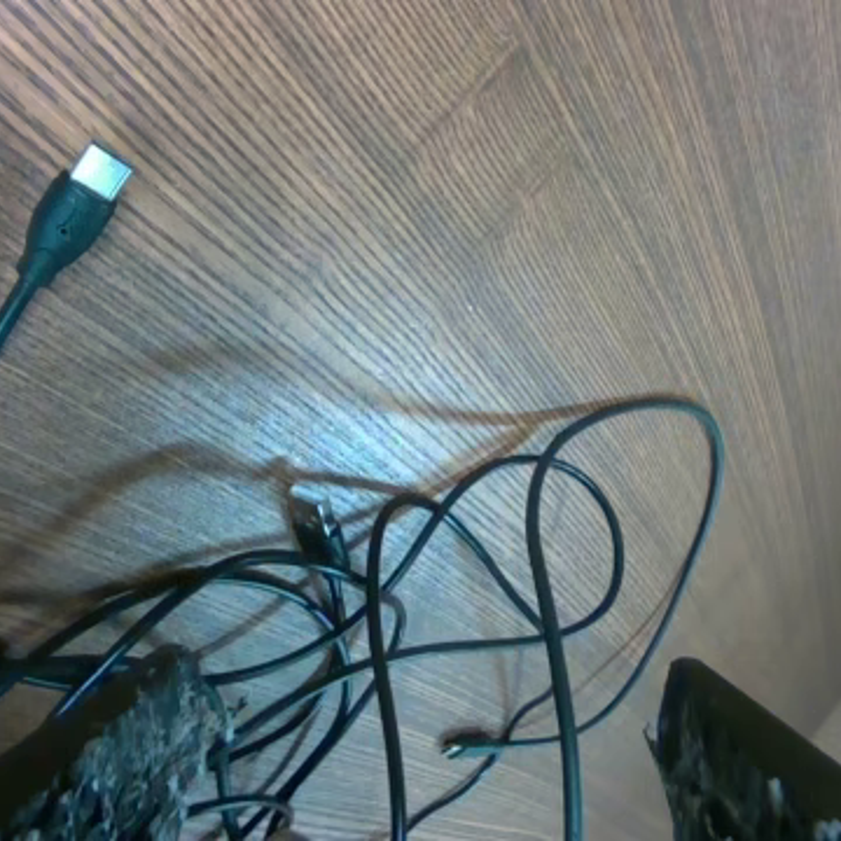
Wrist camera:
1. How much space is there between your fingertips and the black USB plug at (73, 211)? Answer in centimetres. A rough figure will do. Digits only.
11
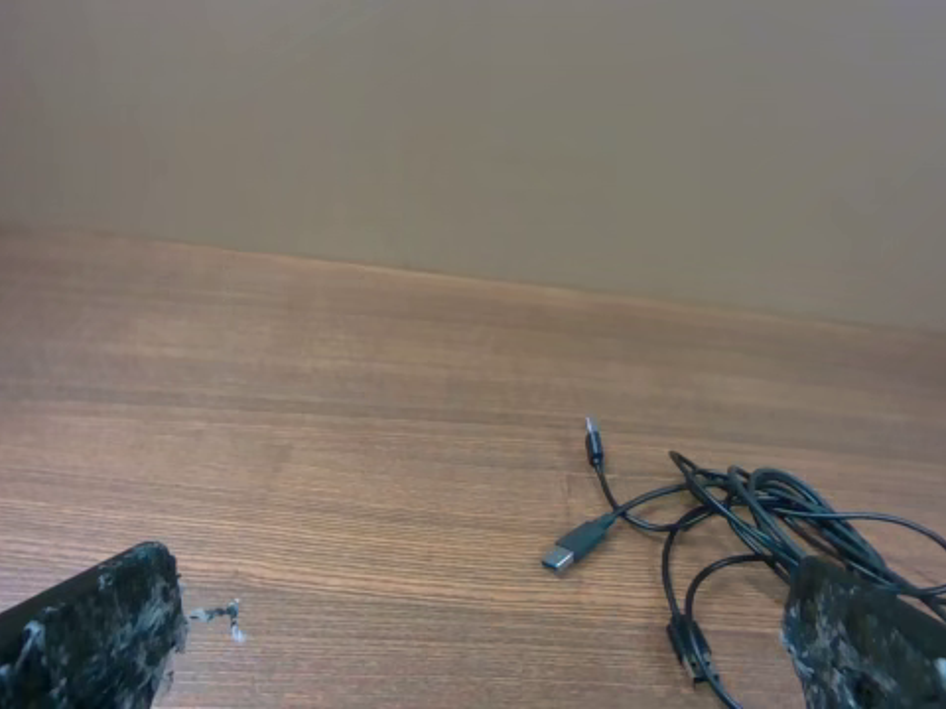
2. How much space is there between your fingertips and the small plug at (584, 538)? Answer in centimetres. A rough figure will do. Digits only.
25
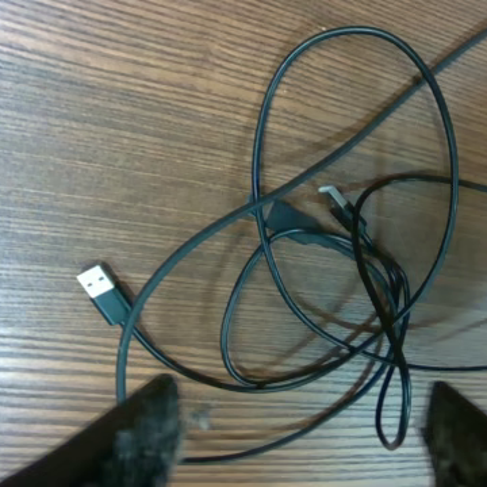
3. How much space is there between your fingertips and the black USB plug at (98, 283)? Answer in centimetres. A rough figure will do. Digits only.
15
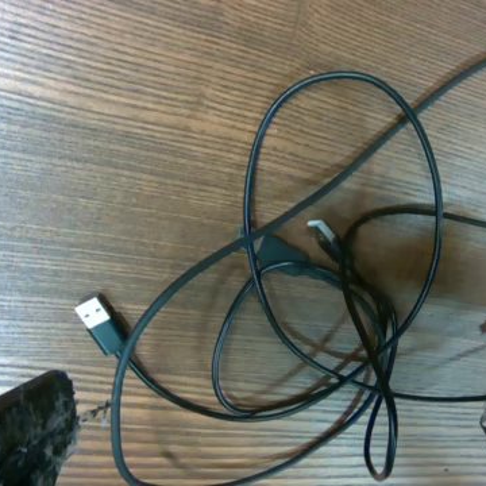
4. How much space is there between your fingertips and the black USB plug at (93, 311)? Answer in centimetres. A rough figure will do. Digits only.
15
